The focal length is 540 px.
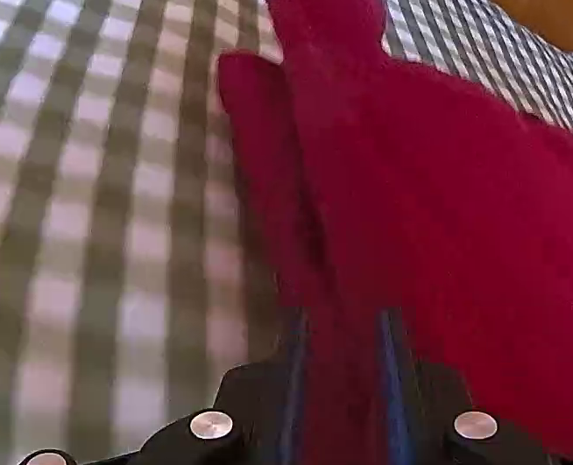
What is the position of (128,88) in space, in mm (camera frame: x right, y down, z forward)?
(-59, -52, 186)

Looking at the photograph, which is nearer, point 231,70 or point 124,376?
point 124,376

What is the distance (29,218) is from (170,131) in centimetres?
6.4

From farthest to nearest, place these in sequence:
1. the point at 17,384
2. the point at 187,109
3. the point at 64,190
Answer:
the point at 187,109 → the point at 64,190 → the point at 17,384

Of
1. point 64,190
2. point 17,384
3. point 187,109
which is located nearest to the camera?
point 17,384

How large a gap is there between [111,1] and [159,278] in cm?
12.3

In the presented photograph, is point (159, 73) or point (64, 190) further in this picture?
point (159, 73)

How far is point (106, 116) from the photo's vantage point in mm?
174

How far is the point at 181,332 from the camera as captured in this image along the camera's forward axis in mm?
153

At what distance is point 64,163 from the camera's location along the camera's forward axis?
6.18 inches

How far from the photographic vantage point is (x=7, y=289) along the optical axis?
13.0cm

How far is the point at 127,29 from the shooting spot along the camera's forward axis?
0.20m

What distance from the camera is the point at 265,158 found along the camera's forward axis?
18.8cm

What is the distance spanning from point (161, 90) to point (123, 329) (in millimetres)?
95

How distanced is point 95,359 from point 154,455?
0.232 feet

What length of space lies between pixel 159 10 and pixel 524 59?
1.420ft

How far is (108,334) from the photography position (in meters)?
0.14

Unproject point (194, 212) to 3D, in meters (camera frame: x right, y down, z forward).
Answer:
(-0.031, -0.006, 0.176)

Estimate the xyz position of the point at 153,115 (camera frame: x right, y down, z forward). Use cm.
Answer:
(-4.8, -4.1, 18.6)

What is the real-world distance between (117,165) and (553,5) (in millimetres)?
687

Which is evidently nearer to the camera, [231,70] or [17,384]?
[17,384]

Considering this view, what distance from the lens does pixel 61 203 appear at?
150mm

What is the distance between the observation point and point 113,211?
15.9 cm
